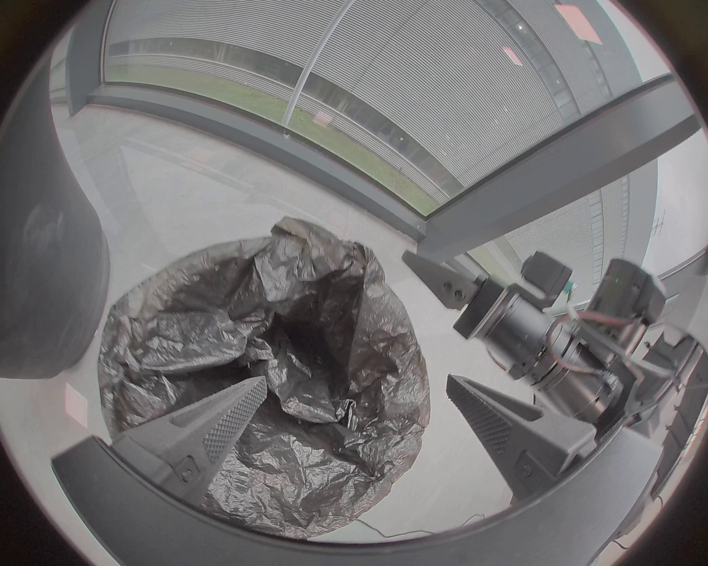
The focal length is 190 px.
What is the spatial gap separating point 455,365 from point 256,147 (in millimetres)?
874

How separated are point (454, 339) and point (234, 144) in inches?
34.52

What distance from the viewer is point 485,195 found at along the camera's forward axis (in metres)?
0.406

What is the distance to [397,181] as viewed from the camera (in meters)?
0.516

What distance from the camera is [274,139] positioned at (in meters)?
0.381

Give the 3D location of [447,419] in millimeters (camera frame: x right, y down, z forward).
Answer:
(294, 428, 493)

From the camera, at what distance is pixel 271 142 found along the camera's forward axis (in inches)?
14.74

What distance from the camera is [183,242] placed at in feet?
0.875

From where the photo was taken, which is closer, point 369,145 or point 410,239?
point 369,145

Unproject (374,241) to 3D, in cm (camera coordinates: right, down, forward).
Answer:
(5.5, -11.6, 51.5)

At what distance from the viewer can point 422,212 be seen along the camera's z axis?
0.590 metres

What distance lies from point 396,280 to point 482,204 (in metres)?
0.308

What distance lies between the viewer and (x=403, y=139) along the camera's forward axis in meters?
0.401

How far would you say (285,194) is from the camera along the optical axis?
40.5cm

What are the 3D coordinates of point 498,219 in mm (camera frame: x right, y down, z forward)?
(334, -152, 366)

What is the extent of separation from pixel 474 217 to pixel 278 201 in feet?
1.568

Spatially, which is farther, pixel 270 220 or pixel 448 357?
pixel 448 357

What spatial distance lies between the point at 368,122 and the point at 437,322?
1.970ft

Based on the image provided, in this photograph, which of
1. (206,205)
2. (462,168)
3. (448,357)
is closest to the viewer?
(206,205)

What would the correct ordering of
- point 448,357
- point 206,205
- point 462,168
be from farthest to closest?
point 448,357 → point 462,168 → point 206,205

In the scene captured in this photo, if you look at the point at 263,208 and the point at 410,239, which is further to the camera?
the point at 410,239

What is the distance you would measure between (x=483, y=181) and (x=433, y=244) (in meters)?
0.233

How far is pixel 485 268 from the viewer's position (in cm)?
81.5
